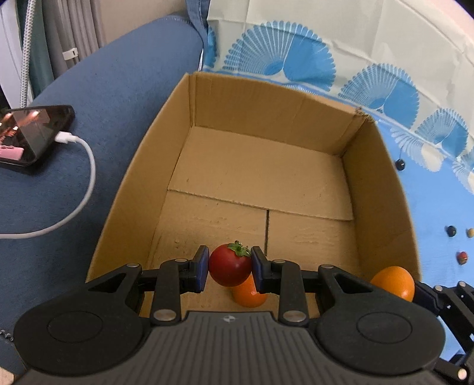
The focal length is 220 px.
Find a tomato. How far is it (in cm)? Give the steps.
Location: (229, 262)
Opposite edges: (224, 244), (236, 286)
Size in the image = sqrt((236 - 224)^2 + (286 - 244)^2) = 44 px
True size ≈ 2.9 cm
Depth = focal length * true size / size in the image = 220 * 2.9 / 44 = 14.5 cm
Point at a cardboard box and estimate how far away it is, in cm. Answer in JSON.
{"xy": [292, 173], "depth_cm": 32.0}
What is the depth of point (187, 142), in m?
0.324
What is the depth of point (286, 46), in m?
0.411
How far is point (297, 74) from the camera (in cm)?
45.6
